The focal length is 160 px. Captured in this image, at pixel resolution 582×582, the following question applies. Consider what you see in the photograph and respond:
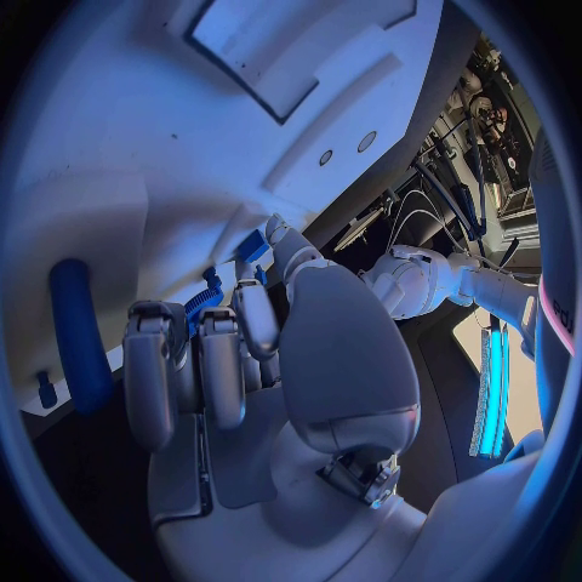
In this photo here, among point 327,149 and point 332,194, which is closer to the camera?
point 327,149

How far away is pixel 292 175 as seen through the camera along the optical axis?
0.317ft

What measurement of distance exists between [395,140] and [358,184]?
9.5 cm

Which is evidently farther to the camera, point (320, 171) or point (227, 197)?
point (320, 171)

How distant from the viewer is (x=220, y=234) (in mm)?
113

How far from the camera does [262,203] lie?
0.12 m

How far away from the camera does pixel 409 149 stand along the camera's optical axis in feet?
0.79

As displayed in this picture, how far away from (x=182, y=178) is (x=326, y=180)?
0.12 m

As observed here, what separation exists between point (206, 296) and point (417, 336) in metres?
2.86

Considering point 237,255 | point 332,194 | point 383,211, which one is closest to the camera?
point 237,255

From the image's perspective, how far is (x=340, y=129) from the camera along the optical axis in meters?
0.08

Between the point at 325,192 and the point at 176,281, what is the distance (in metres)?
0.16

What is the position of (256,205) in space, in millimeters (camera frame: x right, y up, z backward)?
(-22, 49, -111)

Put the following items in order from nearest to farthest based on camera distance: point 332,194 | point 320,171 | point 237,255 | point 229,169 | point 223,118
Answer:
point 223,118
point 229,169
point 320,171
point 237,255
point 332,194

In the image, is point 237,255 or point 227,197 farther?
point 237,255

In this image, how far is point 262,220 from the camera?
0.404 ft

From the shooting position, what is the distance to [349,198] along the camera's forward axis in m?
0.28

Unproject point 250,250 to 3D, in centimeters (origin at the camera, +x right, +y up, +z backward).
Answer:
(-2.9, 2.6, -12.9)

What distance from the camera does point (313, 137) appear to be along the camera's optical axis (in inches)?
3.12

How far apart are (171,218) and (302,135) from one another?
0.08 meters

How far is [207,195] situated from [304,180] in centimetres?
7.0

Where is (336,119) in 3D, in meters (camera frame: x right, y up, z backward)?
(0.029, 0.079, -0.072)

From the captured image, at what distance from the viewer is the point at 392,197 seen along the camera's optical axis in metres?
0.99
